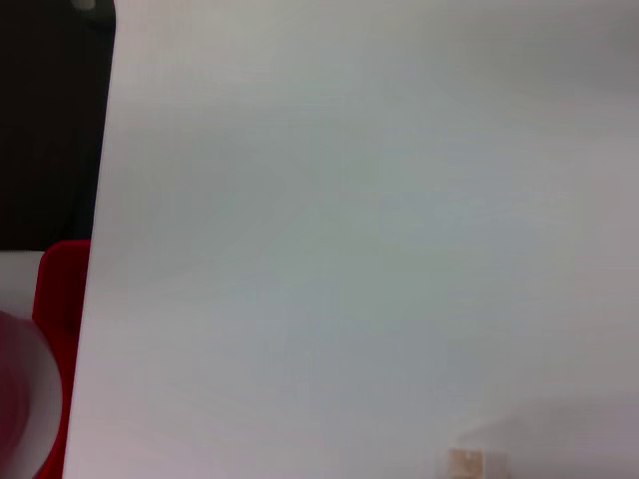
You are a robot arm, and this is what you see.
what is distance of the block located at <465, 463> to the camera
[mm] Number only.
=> 189
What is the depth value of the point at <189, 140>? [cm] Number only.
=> 23.0
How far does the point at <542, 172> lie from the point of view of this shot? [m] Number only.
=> 0.214
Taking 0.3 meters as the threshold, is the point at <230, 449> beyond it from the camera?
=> no
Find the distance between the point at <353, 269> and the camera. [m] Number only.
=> 0.210
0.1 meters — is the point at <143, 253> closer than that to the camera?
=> no
